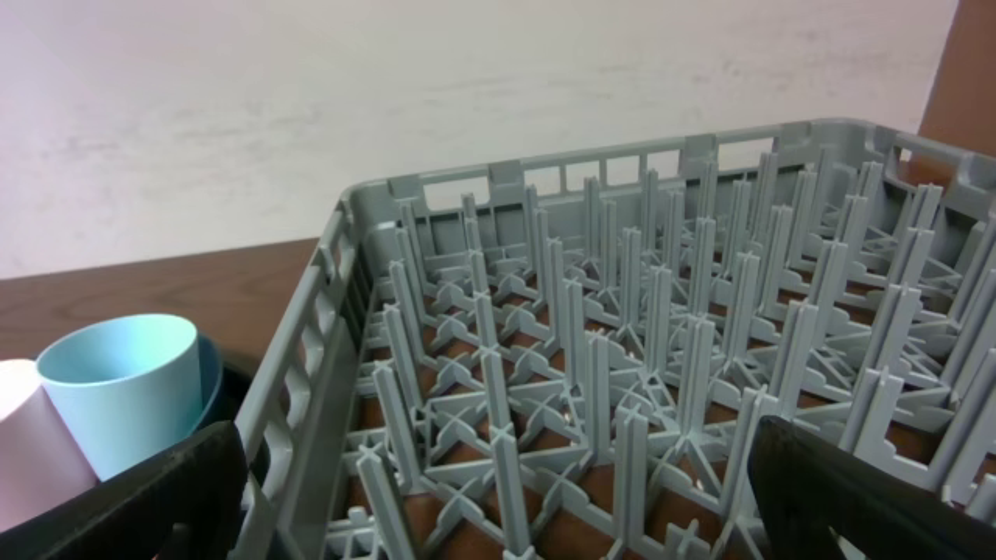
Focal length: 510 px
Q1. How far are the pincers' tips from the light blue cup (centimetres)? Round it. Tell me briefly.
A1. Looks like 25 centimeters.

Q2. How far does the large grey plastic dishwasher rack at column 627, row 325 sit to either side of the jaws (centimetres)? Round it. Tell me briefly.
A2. 10 centimeters right.

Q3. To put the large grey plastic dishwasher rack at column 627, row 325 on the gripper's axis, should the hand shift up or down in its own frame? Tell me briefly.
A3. Move the gripper down.

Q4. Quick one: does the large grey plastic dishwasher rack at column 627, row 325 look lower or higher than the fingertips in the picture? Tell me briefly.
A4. In the picture, the large grey plastic dishwasher rack at column 627, row 325 appears higher than the fingertips.

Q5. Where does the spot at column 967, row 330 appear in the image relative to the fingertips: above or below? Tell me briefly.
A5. In the image, the spot at column 967, row 330 is above the fingertips.

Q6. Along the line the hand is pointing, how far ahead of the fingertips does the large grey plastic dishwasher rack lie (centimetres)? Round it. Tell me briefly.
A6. That'd be 26 centimeters.

